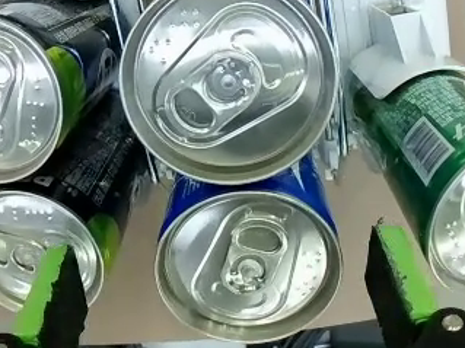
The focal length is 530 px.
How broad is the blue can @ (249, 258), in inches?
Around 2.0 inches across.
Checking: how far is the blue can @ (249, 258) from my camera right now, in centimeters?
Around 13.6 centimeters.
